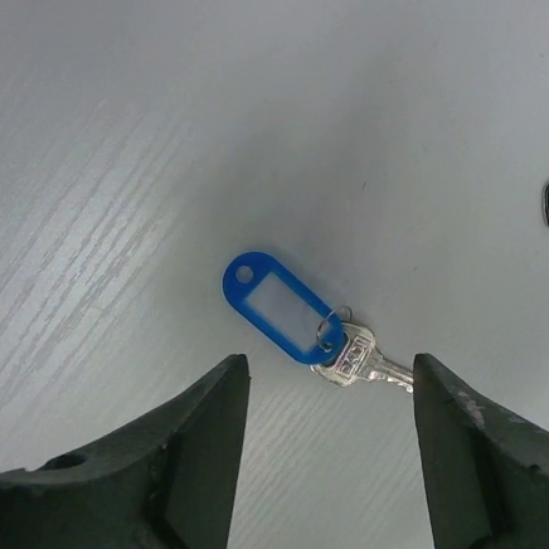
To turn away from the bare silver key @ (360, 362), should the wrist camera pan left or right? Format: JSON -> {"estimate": "left"}
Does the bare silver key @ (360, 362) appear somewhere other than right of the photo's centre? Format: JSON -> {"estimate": "no"}
